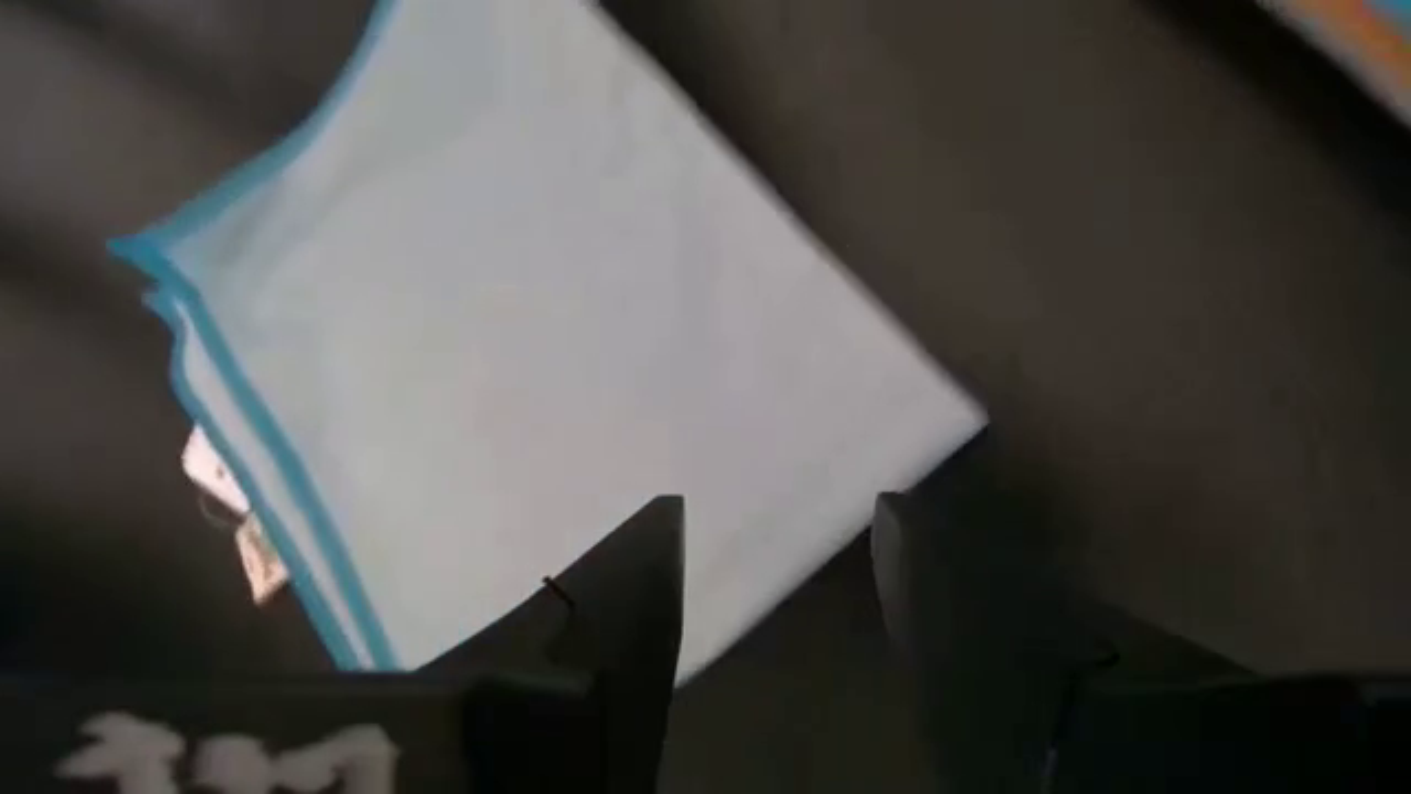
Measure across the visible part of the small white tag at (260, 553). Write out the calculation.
True span ≈ 2.7 cm
Opposite edges: (248, 516), (272, 591)
Span in pixels = sqrt((272 - 248)^2 + (591 - 516)^2) = 79 px
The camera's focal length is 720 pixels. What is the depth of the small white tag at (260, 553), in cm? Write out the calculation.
Depth = focal length * true span / span in pixels = 720 * 2.7 / 79 = 24.6 cm
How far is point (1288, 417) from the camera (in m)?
0.144
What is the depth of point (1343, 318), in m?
0.142
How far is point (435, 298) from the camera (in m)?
0.218
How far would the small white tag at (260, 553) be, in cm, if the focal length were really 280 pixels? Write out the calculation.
Depth = focal length * true span / span in pixels = 280 * 2.7 / 79 = 9.6 cm
